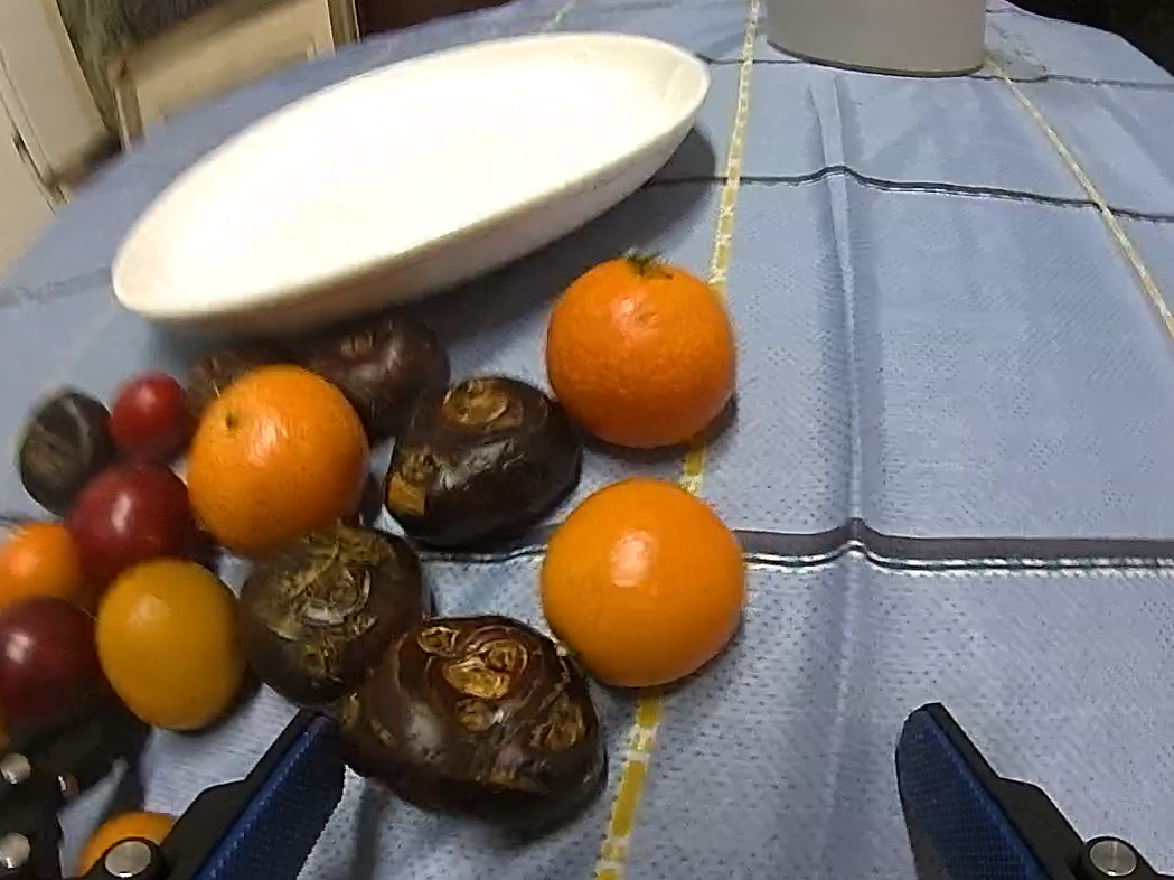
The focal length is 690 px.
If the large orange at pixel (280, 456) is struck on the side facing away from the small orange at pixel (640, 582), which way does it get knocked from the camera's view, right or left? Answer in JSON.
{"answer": "right"}
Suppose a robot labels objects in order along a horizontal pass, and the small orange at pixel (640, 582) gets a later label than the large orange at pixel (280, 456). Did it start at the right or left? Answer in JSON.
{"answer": "left"}
